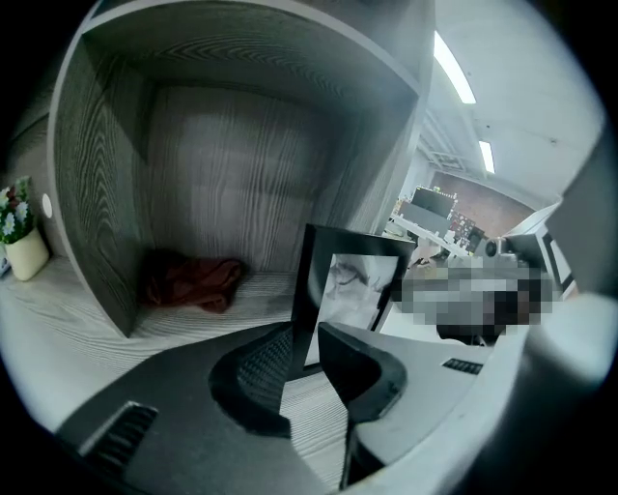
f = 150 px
The vector from pixel column 348, row 313 to the dark red cloth at column 194, row 281 has a length of 190 mm.
Looking through the camera, the dark red cloth at column 194, row 281 is about 160 mm away.
Of the pair pixel column 233, row 277 and pixel column 284, row 330, the one farther out is pixel column 233, row 277.
The distance between the camera and pixel column 179, row 196 comes out to 150 mm.
When pixel column 192, row 230 and pixel column 437, row 250 are compared by distance to the camera, the closer is pixel column 192, row 230.
Straight-line distance, pixel column 233, row 277 to pixel column 192, row 230: 93 mm.
The depth of pixel column 369, row 156 is 123 mm.
From where the picture was taken, pixel column 348, row 313 is about 123 mm away.
